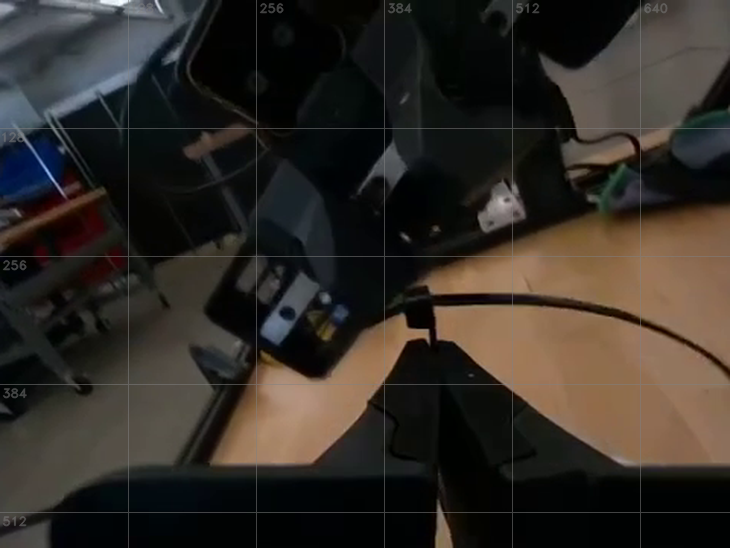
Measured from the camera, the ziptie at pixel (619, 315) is 34.9 centimetres away.
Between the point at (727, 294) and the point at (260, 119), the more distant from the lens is the point at (727, 294).
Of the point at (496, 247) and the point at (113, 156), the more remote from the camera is the point at (113, 156).
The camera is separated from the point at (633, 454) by 24.9 centimetres.
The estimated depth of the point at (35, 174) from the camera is 419.8 centimetres.
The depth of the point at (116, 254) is 384.3 centimetres.
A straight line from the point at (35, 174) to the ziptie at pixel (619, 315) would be 488.6 centimetres long.
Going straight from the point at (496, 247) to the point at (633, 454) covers 31.6 centimetres.
